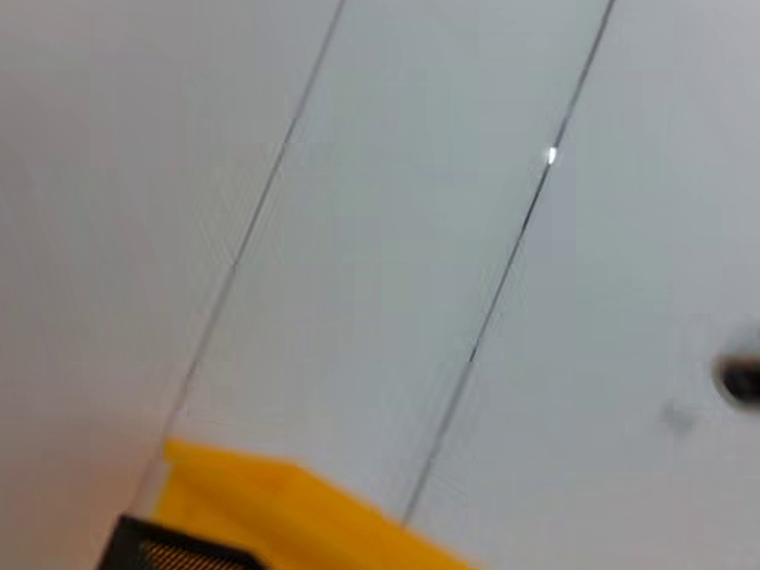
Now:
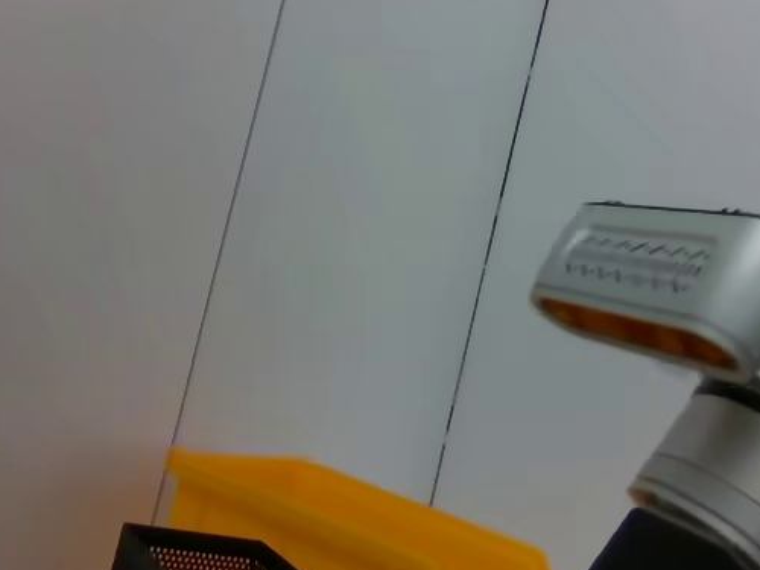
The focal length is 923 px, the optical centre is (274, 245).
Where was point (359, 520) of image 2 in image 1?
[347, 533]
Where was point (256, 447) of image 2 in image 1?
[248, 443]
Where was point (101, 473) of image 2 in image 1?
[91, 453]
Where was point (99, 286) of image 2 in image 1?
[114, 264]
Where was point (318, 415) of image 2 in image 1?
[313, 418]
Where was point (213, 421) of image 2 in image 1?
[209, 413]
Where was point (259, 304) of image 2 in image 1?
[270, 300]
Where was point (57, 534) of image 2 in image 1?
[40, 509]
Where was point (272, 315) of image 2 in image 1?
[282, 312]
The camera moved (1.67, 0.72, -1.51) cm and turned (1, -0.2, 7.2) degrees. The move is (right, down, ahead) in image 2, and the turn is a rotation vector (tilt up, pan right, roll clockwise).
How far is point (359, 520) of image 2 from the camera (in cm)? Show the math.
Match in image 1: (347, 533)
Lens distortion: small
Corrected for the turn = (347, 533) rotated by (-1, 0.2, -7.2) degrees = (387, 539)
Shift in x = 387 − 359 = 28 px
Pixels from centre = 387 − 274 = 113 px
Depth = (focal length × move right − pixels from centre × move ahead) / shift = (923 × 1.67 − 113 × (-1.51)) / 28 = (1541.41 − (-170.63)) / 28 = 1712.04 / 28 = 61.1 cm
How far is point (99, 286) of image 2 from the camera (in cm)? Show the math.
Match in image 1: (114, 264)
Lens distortion: small
Corrected for the turn = (114, 264) rotated by (-1, 0.2, -7.2) degrees = (122, 300)
Shift in x = 122 − 99 = 23 px
Pixels from centre = 122 − 274 = -152 px
Depth = (focal length × move right − pixels from centre × move ahead) / shift = (923 × 1.67 − (-152) × (-1.51)) / 23 = (1541.41 − 229.52) / 23 = 1311.89 / 23 = 57.0 cm
